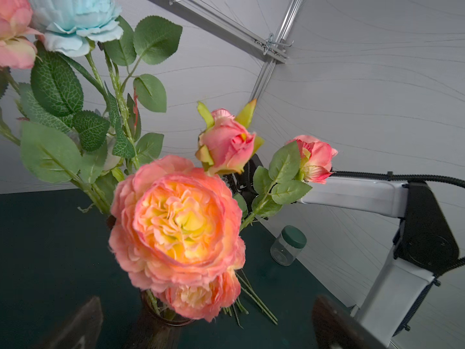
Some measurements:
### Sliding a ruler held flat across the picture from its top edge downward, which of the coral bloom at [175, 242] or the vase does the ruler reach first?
The coral bloom

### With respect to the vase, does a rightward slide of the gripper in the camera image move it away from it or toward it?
Away from it

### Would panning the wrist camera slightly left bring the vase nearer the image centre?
Yes

